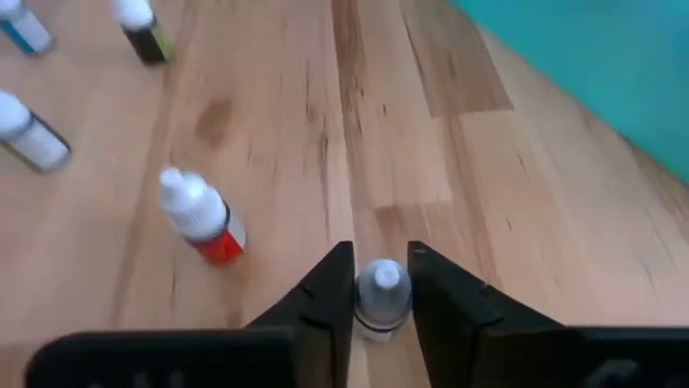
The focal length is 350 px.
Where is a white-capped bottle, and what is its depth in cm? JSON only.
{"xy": [205, 220], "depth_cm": 11.3}
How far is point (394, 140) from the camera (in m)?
0.169
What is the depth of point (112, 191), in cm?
15.7
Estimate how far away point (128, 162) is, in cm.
16.5
